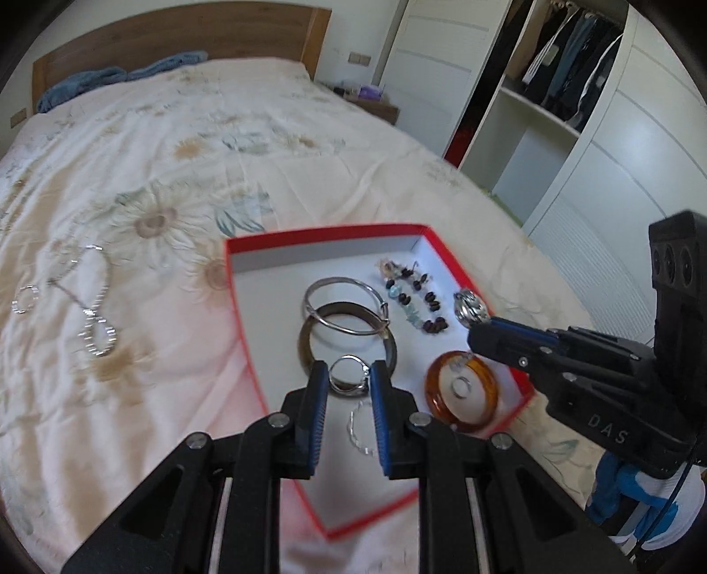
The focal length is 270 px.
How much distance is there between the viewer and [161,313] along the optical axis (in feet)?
0.580

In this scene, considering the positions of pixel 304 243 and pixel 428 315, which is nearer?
pixel 304 243

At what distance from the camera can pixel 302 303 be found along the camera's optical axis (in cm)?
21.3

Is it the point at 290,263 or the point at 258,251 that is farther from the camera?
the point at 290,263

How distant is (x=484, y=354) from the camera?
0.456 ft

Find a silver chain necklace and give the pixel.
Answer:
[95,318]

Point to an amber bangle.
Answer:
(486, 384)

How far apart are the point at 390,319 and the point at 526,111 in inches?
68.82

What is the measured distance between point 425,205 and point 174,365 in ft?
1.121

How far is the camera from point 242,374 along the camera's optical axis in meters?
0.171

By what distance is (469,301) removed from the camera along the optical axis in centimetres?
15.6

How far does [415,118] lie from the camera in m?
1.371

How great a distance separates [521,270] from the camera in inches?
12.49

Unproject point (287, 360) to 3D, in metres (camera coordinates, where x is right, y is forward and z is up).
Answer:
(-0.043, 0.183, -0.045)

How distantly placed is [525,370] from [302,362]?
14.3 cm

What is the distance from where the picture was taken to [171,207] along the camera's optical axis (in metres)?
0.240

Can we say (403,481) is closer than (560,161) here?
Yes

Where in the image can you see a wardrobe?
(575,111)

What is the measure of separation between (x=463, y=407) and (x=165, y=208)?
1.172 ft

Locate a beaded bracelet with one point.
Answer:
(424, 305)

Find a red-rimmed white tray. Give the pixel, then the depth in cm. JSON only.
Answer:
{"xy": [248, 292], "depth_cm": 20.5}

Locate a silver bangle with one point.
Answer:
(318, 287)

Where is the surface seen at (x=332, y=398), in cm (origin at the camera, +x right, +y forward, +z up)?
(-1.2, 17.8, -7.0)
